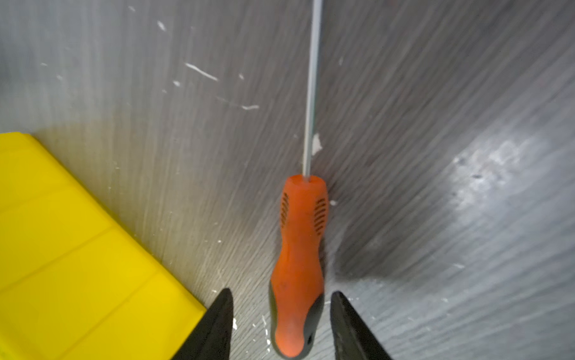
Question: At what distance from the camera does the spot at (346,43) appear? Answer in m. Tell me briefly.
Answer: About 0.064 meters.

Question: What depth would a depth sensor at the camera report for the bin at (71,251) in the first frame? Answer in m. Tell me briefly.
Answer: It's roughly 0.138 meters from the lens.

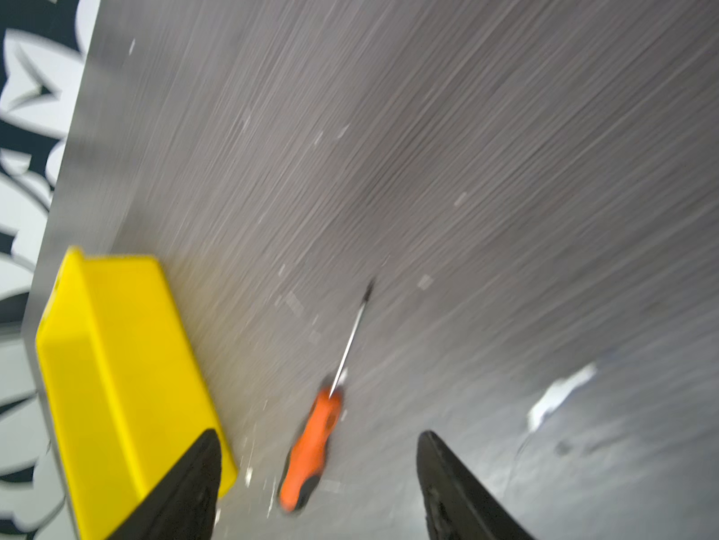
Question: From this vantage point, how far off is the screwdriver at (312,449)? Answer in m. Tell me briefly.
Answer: That's 0.199 meters.

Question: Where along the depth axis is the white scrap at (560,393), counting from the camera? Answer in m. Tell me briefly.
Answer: 0.142 meters from the camera.

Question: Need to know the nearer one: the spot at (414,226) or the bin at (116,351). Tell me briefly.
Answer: Looks like the spot at (414,226).

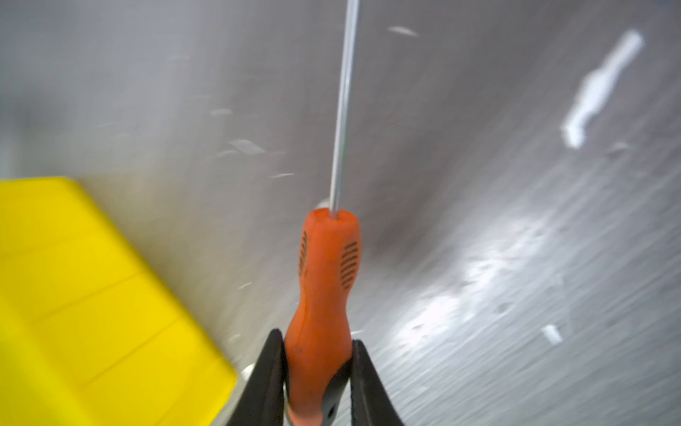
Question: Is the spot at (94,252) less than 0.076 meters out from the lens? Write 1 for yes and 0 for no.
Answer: 0

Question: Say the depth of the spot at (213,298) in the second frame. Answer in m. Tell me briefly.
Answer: Somewhere near 0.260 meters.

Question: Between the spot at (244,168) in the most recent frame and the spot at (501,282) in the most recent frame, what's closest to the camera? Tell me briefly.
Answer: It looks like the spot at (501,282) in the most recent frame is nearer.

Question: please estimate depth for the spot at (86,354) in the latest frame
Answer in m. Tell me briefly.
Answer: Roughly 0.136 meters from the viewpoint.

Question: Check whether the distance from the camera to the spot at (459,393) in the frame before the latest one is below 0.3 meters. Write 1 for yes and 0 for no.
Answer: 1

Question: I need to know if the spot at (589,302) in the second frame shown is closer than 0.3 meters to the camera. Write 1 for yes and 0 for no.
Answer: 1

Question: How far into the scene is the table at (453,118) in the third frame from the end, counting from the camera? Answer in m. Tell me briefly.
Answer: Close to 0.061 meters.

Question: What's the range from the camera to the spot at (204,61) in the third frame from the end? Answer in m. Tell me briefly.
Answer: Somewhere near 0.084 meters.

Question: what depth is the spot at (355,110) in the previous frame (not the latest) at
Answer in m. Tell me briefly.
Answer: Around 0.179 meters.

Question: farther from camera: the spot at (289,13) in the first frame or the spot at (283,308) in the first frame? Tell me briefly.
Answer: The spot at (283,308) in the first frame is more distant.

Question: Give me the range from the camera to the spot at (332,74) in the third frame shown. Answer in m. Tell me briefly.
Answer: Its depth is about 0.111 meters.

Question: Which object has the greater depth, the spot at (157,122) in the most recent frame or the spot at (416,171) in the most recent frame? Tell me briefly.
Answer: The spot at (157,122) in the most recent frame is the farther one.

